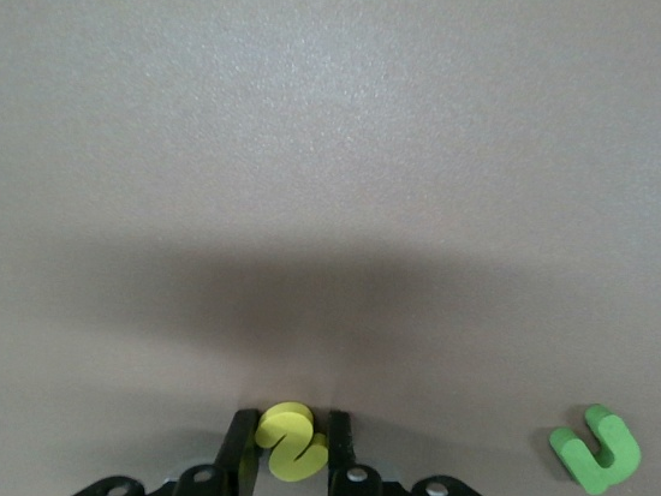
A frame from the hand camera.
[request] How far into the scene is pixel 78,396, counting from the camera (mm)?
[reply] 150 millimetres
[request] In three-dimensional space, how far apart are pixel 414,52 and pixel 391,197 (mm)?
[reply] 43 millimetres
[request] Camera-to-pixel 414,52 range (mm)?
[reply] 140 millimetres
